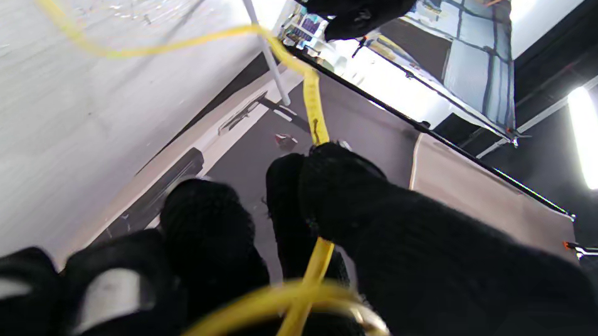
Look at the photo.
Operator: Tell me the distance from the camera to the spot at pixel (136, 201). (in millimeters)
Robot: Around 604 millimeters.
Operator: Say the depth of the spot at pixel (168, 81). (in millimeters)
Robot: Around 502 millimeters.
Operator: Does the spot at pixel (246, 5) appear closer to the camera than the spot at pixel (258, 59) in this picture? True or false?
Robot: True.
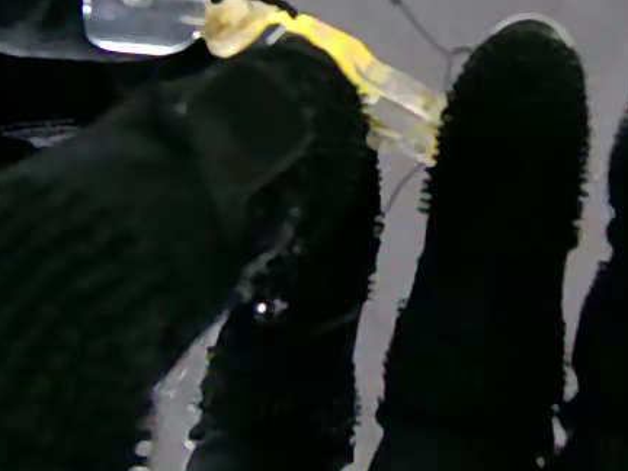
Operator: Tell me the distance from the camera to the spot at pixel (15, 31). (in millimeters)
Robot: Around 100 millimeters.
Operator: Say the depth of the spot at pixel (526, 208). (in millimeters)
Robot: Around 101 millimeters.
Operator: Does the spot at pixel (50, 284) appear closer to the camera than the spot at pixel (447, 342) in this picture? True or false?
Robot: True.
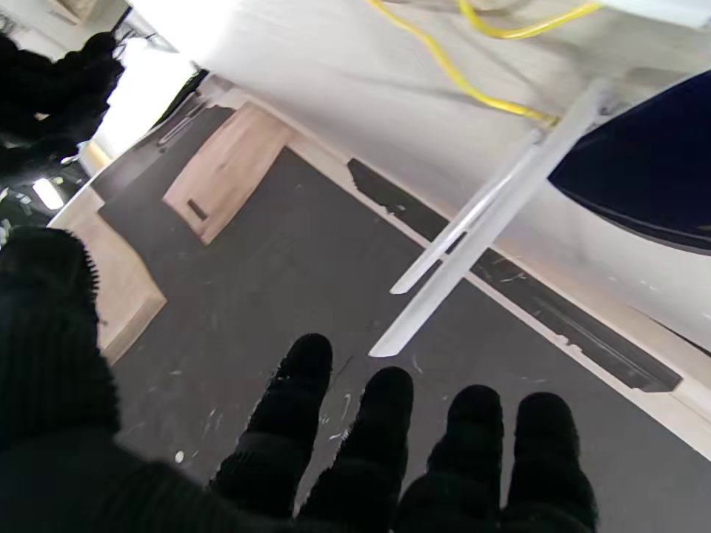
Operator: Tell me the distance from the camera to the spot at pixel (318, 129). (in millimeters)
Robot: Around 730 millimeters.
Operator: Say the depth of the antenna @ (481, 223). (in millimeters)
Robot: Around 241 millimeters.
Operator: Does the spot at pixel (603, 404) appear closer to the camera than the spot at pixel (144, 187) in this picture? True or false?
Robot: True.
